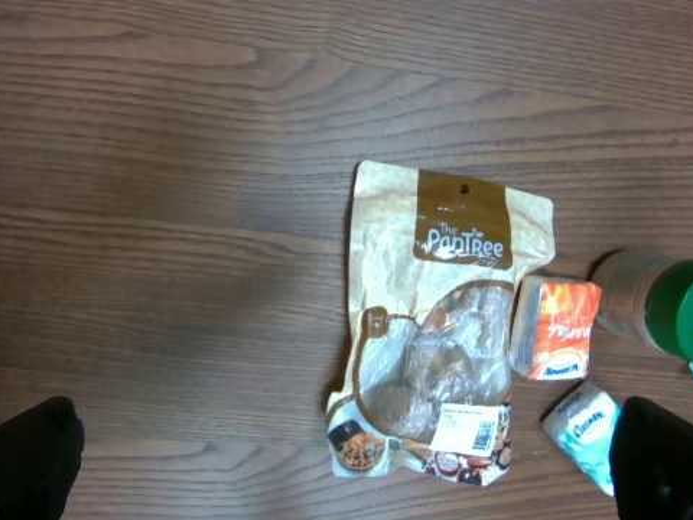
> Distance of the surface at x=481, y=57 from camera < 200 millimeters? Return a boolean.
False
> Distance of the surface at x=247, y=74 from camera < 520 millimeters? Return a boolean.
True
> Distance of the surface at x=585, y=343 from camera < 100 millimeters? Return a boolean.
False
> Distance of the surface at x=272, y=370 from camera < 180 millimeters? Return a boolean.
False
